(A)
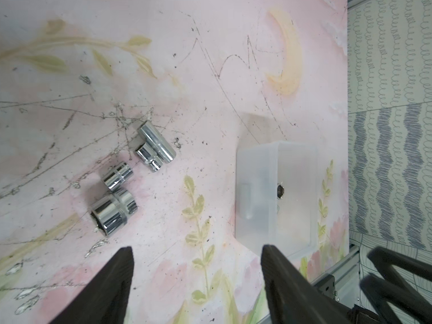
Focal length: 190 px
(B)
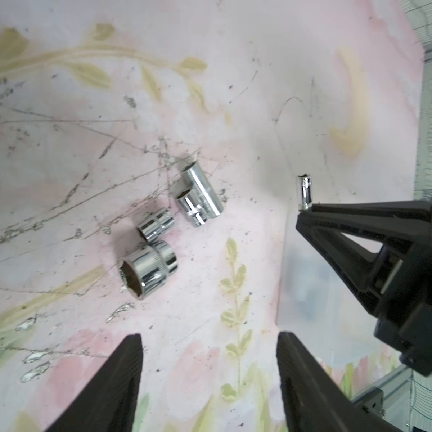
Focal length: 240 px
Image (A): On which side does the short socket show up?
left

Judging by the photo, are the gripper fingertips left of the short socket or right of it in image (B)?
right

